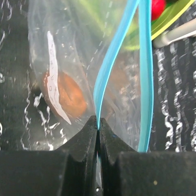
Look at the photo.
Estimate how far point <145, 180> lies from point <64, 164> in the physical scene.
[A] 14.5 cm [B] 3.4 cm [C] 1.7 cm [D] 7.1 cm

C

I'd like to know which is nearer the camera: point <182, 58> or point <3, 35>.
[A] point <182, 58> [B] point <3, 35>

B

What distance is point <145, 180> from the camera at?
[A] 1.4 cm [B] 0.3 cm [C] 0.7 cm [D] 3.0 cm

D

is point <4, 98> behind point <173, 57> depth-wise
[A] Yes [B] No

B

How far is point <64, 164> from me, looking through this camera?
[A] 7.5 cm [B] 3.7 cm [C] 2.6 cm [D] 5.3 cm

B

